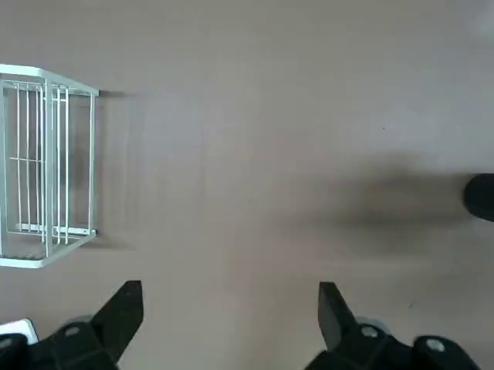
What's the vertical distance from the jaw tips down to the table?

About 19.0 inches.

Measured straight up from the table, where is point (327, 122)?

About 0.0 inches.

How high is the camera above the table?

About 24.9 inches.

